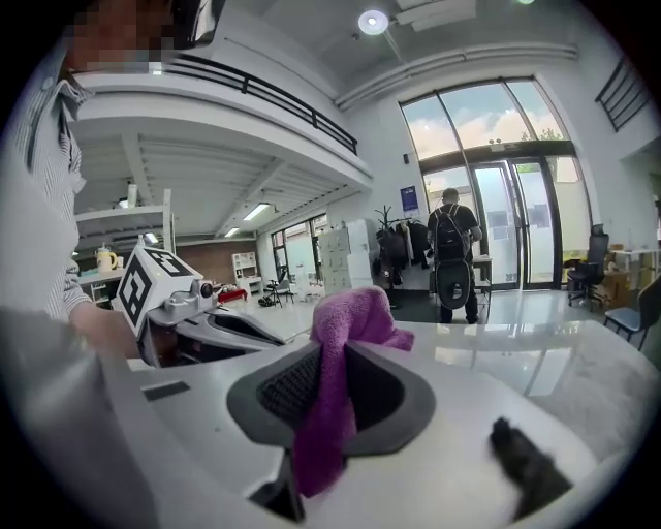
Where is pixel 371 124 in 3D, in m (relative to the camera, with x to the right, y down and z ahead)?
(0.870, -3.291, 2.884)

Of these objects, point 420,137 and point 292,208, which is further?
point 292,208

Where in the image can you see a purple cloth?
(349, 315)

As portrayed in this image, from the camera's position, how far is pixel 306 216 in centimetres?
477.6

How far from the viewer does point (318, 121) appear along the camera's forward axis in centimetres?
228.3

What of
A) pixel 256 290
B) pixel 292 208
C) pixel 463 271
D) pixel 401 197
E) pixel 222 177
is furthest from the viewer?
pixel 256 290

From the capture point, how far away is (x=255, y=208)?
317.1 cm

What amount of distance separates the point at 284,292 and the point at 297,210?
8.583 ft

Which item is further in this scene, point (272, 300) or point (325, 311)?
point (272, 300)

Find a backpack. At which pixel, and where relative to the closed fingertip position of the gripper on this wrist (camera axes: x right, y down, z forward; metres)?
(451, 253), offset (1.158, -0.161, 1.211)

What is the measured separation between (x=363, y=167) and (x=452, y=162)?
1.83m

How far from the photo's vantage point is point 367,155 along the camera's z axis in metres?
3.12

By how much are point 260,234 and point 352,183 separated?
4031mm

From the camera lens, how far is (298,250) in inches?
206.72

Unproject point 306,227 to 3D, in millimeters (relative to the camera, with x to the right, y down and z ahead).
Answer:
(-904, -1192, 4928)

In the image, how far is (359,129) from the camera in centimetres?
307.2

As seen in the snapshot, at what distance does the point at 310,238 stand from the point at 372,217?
7.272 ft

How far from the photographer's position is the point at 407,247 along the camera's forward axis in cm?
250.1

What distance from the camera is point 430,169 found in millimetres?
2627
